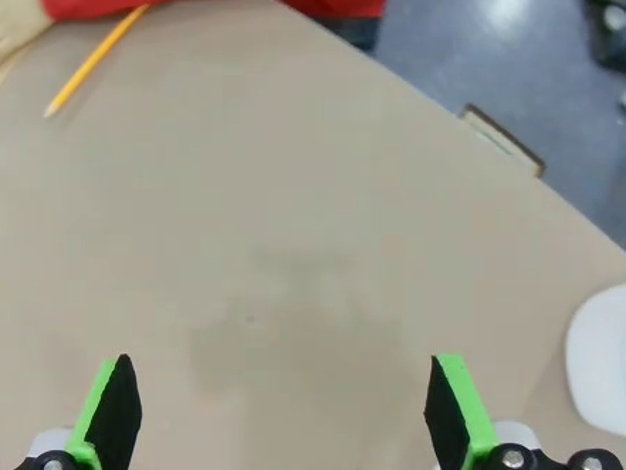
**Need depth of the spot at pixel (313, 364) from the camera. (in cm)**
41

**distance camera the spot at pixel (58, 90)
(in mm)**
430

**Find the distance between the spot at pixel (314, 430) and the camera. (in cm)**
40

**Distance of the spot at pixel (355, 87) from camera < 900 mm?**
yes

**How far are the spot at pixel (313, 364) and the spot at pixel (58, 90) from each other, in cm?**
34

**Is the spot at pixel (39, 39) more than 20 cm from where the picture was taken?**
yes

